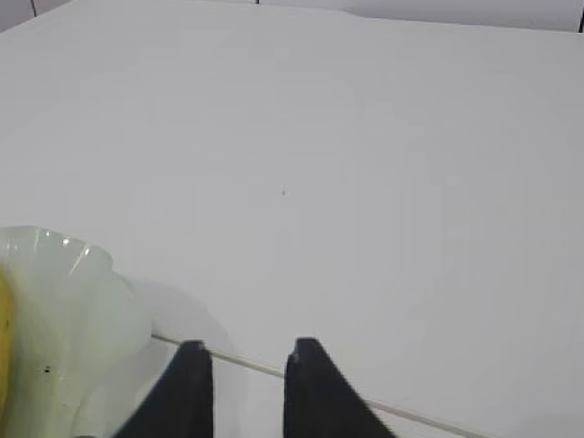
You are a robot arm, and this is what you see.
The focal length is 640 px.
**Question:** In three-dimensional space, how far apart are the spot at pixel [190, 84] and the spot at pixel [438, 280]? In centimeters, please. Leave out the unit.
**Answer:** 38.5

**Question:** Seen from the camera, which is farther off, the spot at pixel [97, 145] or the spot at pixel [438, 280]?
**Answer:** spot at pixel [97, 145]

**Question:** I need to know which of the spot at pixel [499, 70] and the spot at pixel [562, 199] is farther from the camera.
**Answer:** spot at pixel [499, 70]

**Question:** the depth at the spot at pixel [190, 84]? In centimeters, please. Leave out the unit.
**Answer:** 67.3

**Question:** How far is the spot at pixel [26, 124] to the spot at pixel [1, 370]? In centimeters, please. Leave out the unit.
**Answer:** 36.1

**Question:** Is the spot at pixel [1, 370] nearer the camera than the spot at pixel [26, 124] is? Yes or no?
**Answer:** Yes.

